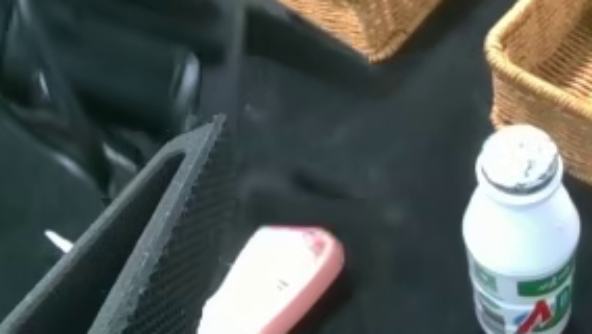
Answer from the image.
Checking: how far is the point at (359, 261) from my camera right now?
~16.1 in
Which object has the greater depth, the point at (590, 226) or the point at (288, 176)?
the point at (288, 176)
closer one? the point at (574, 305) / the point at (474, 32)
the point at (574, 305)
